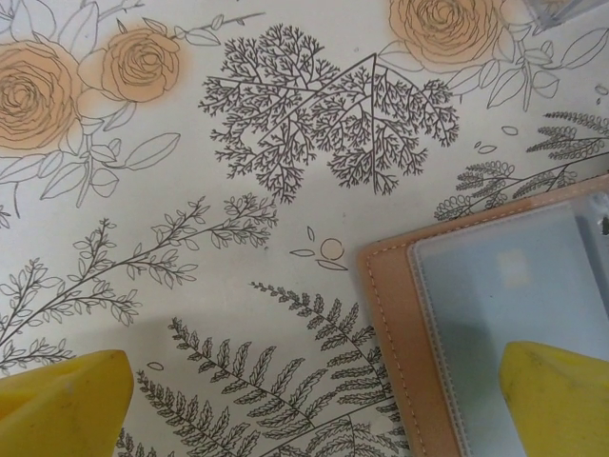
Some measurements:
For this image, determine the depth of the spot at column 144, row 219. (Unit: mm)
That's 122 mm.
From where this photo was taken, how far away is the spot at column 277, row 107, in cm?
Depth: 12.5 cm.
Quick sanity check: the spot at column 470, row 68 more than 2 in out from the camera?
Yep
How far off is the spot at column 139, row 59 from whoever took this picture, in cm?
Depth: 12.6 cm.
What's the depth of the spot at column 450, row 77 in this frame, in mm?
125 mm from the camera.
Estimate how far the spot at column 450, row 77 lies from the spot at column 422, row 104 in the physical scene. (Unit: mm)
That's roughly 14 mm.
